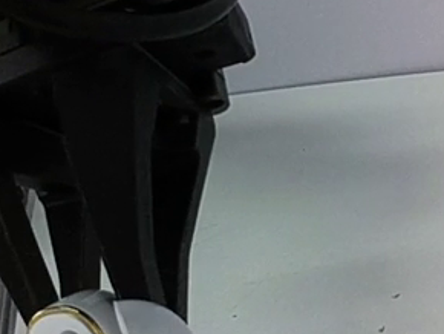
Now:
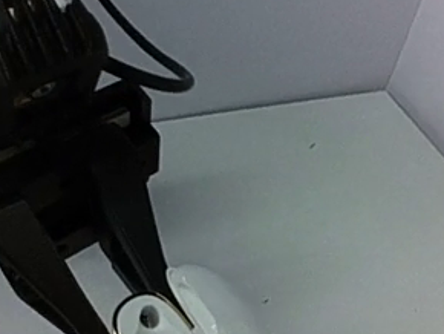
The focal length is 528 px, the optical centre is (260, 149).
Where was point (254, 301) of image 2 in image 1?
[385, 295]
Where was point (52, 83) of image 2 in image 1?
moved
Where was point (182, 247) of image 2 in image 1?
[309, 226]
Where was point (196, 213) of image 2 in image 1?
[337, 188]
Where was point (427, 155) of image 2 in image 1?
out of view
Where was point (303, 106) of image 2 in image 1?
out of view
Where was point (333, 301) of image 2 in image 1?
out of view
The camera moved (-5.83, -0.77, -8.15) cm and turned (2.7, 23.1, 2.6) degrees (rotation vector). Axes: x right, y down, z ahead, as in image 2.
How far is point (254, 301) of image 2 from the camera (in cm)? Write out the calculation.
In image 1: (385, 295)
Lens distortion: too large to triangulate
Depth ≈ 51.8 cm
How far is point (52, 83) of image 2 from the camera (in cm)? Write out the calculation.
In image 1: it moved, so can't triangulate
Depth ≈ 13.2 cm
